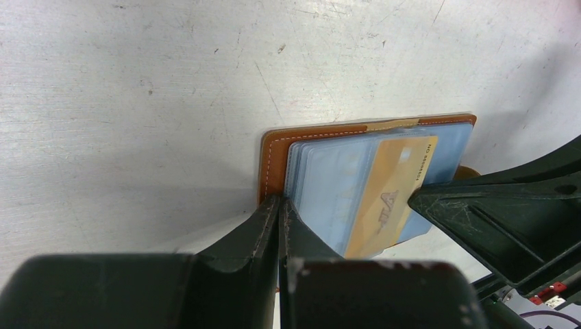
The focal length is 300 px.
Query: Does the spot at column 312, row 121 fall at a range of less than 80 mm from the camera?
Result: No
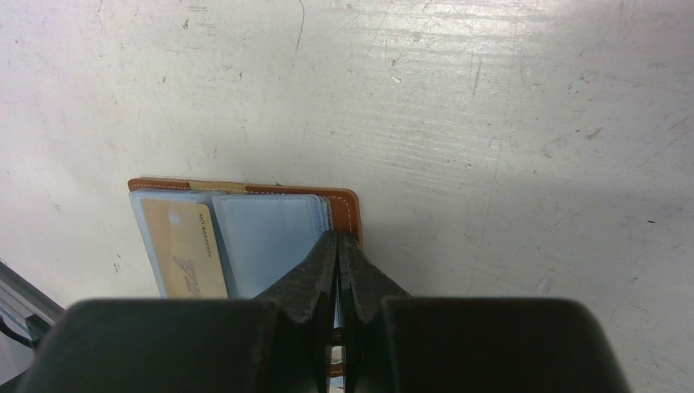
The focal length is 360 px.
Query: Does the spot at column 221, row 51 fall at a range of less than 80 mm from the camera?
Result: No
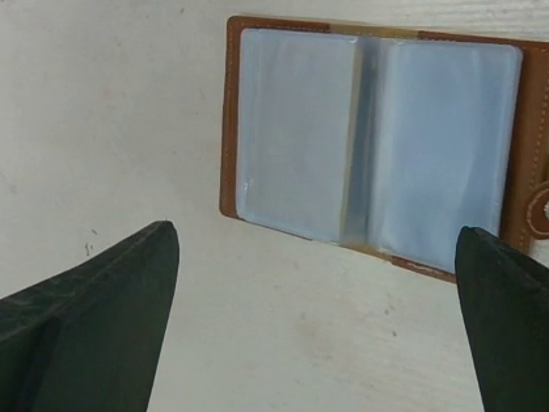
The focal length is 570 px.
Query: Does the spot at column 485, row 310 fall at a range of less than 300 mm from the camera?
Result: Yes
